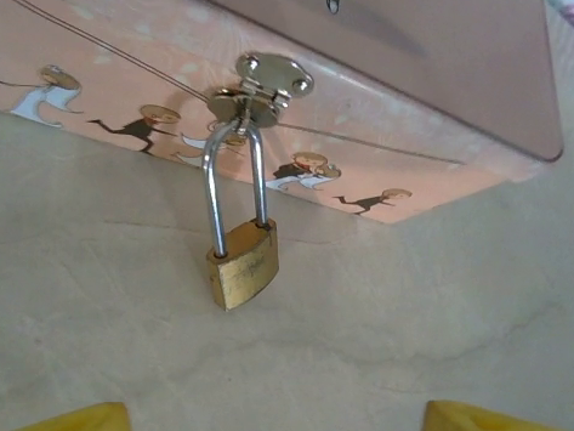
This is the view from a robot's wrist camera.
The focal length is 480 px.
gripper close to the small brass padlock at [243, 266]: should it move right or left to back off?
Right.
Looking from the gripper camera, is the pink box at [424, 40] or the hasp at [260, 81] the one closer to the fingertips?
The hasp.
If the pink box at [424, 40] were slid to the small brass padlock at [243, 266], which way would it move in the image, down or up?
Down.
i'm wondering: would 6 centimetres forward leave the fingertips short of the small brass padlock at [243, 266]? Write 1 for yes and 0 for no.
1
